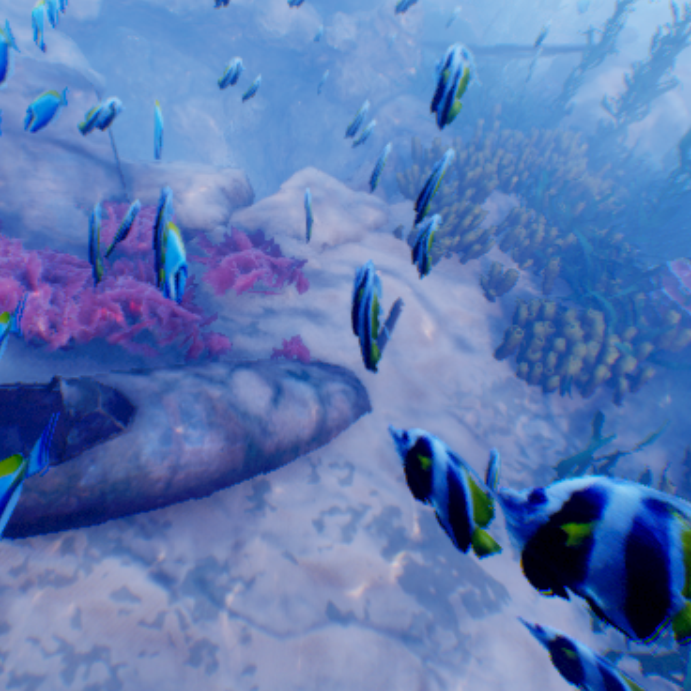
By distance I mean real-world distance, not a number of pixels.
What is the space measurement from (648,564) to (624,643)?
5.34 meters

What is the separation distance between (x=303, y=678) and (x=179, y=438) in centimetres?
210

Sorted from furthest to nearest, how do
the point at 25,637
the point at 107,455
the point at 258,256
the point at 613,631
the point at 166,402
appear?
the point at 258,256, the point at 613,631, the point at 166,402, the point at 107,455, the point at 25,637

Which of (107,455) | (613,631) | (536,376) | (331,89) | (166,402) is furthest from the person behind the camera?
(331,89)

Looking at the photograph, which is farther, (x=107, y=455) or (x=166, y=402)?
(x=166, y=402)

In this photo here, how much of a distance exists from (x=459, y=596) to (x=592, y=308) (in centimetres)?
497

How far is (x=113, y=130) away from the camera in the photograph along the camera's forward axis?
652 inches

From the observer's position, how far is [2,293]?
581 cm

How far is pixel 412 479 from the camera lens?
99.2 inches

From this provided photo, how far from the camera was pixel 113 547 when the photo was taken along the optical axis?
5.15 m

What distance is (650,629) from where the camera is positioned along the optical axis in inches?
83.9

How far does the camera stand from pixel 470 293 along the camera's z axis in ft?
30.2

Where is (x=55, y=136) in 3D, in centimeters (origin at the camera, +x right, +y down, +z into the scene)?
(-421, -303, 795)

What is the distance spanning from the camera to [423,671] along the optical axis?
5.55 m

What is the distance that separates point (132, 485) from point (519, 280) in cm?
681

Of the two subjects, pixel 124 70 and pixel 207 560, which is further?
pixel 124 70

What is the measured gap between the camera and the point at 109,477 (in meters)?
5.00

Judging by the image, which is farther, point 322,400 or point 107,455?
point 322,400

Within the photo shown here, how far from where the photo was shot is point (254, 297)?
792cm

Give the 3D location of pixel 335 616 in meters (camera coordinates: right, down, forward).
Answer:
(-0.13, 2.25, 5.57)

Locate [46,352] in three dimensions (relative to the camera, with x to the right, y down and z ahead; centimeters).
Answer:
(-316, 5, 609)

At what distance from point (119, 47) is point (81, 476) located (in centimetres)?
1594

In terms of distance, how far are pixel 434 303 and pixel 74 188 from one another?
17.5ft
